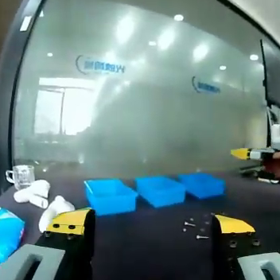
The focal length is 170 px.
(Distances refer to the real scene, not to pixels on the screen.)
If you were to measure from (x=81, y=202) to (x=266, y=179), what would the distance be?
2.700 ft

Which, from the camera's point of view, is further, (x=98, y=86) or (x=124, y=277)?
(x=98, y=86)

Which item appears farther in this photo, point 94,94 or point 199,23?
point 199,23

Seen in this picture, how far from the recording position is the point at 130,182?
73.0 cm

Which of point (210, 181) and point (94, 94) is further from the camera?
point (94, 94)

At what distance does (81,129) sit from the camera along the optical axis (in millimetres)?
718

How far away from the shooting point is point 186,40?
2.922 feet

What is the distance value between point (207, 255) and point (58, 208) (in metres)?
0.326

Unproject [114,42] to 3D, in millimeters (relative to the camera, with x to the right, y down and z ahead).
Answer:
(-133, -485, 739)

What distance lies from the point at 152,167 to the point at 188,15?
102.4 cm

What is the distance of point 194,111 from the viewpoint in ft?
3.046

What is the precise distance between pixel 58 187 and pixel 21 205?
20.5cm

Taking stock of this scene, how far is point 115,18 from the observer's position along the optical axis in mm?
726

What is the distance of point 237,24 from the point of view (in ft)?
3.612

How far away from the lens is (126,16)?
0.746 metres

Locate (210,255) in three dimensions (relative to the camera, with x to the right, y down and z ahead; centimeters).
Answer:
(12.1, 20.5, 23.0)

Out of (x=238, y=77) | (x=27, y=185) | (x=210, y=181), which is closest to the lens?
(x=27, y=185)

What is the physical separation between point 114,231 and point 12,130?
0.623 meters

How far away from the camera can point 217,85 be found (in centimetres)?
99.3

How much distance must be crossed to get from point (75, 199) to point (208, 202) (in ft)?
1.369

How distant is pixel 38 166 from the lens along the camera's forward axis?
0.653 metres

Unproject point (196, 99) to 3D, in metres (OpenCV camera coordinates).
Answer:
(0.325, -0.236, 0.929)

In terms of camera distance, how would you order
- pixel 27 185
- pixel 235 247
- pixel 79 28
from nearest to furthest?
1. pixel 235 247
2. pixel 27 185
3. pixel 79 28
